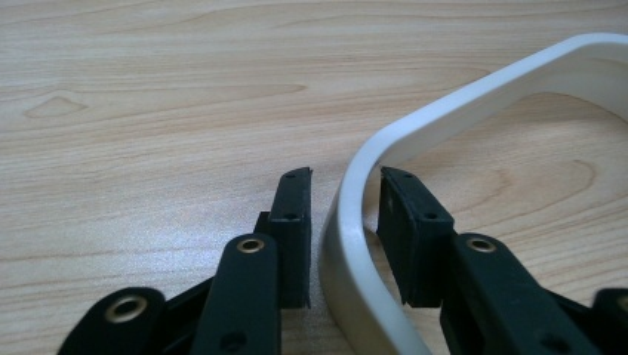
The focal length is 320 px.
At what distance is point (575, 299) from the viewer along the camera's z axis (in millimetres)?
104

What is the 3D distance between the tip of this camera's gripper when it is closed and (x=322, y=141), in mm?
31

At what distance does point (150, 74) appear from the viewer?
0.144 metres

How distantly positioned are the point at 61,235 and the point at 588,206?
0.193 meters

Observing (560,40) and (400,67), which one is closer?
(400,67)

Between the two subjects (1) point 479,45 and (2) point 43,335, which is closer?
(2) point 43,335

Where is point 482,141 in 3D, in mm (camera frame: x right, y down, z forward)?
(74, -16, 142)

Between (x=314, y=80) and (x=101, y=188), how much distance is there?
0.322 feet

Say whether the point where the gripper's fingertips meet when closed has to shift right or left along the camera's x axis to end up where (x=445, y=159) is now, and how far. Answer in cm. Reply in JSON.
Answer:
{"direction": "right", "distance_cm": 4.4}

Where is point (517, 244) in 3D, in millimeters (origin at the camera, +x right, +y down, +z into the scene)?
(74, 24, 116)

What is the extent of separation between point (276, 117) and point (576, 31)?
0.199 m

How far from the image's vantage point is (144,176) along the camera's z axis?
117mm

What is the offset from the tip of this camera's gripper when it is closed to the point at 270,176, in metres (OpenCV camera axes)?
(-0.026, -0.008, 0.008)

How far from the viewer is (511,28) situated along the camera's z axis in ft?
0.631

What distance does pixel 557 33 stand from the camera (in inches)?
7.66

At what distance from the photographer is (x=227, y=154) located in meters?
0.125

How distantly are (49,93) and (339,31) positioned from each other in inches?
5.43

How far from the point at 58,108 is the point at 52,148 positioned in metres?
0.021

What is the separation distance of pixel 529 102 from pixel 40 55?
23.0 centimetres

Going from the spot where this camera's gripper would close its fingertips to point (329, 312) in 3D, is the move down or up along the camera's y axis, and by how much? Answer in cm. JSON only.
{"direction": "down", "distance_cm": 3.2}

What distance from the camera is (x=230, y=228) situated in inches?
4.30

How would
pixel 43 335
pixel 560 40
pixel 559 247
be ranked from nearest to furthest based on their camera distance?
pixel 43 335
pixel 559 247
pixel 560 40

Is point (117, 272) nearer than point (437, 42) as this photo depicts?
Yes

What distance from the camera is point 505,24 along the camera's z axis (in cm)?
19.4

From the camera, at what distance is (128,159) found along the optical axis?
0.120 m

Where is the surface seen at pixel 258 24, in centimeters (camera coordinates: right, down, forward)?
(-3.0, -8.2, 17.1)

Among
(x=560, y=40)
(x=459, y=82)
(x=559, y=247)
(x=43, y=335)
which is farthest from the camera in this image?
(x=560, y=40)
